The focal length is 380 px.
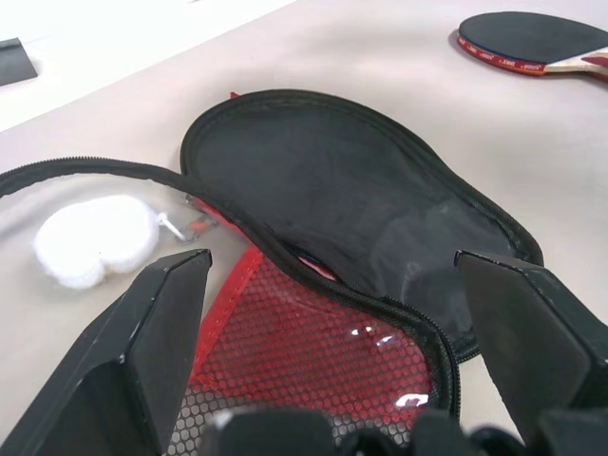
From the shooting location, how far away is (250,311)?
162mm

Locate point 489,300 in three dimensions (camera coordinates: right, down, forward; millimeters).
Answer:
(44, 18, 87)

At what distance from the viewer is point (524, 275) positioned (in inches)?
2.97

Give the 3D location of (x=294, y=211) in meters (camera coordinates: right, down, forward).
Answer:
(-0.004, -0.008, 0.225)

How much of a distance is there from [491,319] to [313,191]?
167 mm

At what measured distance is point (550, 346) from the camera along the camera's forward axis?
6.6 cm

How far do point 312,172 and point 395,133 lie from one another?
0.258ft

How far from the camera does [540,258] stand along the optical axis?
212 mm

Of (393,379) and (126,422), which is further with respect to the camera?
(393,379)

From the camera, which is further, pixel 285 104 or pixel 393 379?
pixel 285 104

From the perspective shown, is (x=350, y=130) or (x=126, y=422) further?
(x=350, y=130)

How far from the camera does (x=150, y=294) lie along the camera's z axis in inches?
2.73

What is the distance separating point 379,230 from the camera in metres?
0.223

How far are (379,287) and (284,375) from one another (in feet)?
0.227

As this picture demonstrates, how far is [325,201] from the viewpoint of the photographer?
0.779ft

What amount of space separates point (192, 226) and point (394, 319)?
0.115m

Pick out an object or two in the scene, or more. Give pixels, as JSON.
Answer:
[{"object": "table tennis paddle", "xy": [533, 38]}]

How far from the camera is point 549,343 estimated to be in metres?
0.066
